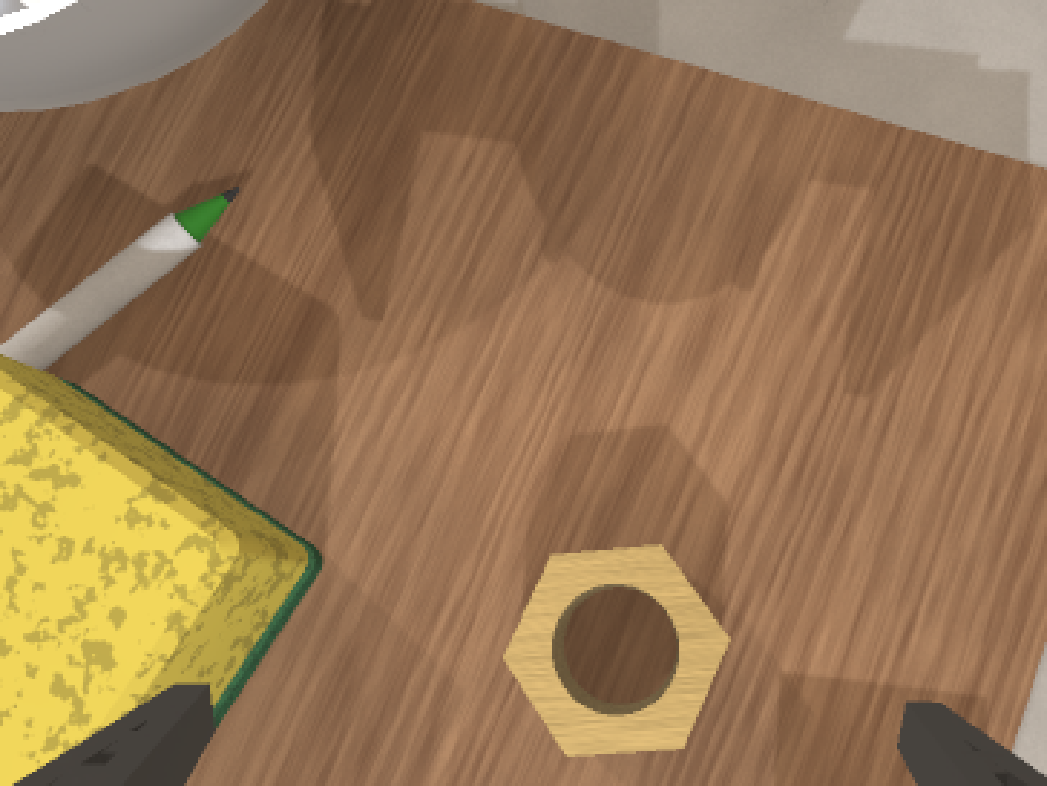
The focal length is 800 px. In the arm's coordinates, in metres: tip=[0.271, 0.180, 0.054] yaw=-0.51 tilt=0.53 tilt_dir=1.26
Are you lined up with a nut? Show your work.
Nut: at (582, 718)
Going straight down, the gripper lands at: (589, 684)
Gap right in the image ~ 0.000 m
Gap up in the image ~ -0.004 m
Image right, in the arm's axes = (cos(yaw), sin(yaw)) = (cos(-0.51), sin(-0.51)) = (0.873, -0.488)
Image up, in the arm's axes = (-sin(yaw), cos(yaw)) = (0.488, 0.873)
Move = gap right * image right + gap up * image up = 0.000 * (0.873, -0.488) + (-0.004) * (0.488, 0.873) = (-0.002, -0.003) m
Target = tip + move = (0.271, 0.180) + (-0.002, -0.003) = (0.269, 0.177) m
Distance to move = sqrt((-0.002)**2 + (-0.003)**2) = 0.004 m
Lined up (within 0.02 m)? 0.004 < 0.02, so yes
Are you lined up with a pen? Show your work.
Pen: at (116, 283)
Going straight down, the gripper lands at: (589, 684)
Gap right in the image ~ -0.099 m
Gap up in the image ~ 0.076 m
Image right, in the arm's axes = (cos(yaw), sin(yaw)) = (cos(-0.51), sin(-0.51)) = (0.873, -0.488)
Image up, in the arm's axes = (-sin(yaw), cos(yaw)) = (0.488, 0.873)
Move = gap right * image right + gap up * image up = -0.099 * (0.873, -0.488) + 0.076 * (0.488, 0.873) = (-0.049, 0.115) m
Target = tip + move = (0.271, 0.180) + (-0.049, 0.115) = (0.222, 0.295) m
Distance to move = sqrt((-0.049)**2 + 0.115**2) = 0.125 m
Lined up (within 0.02 m)? 0.125 >= 0.02, so no
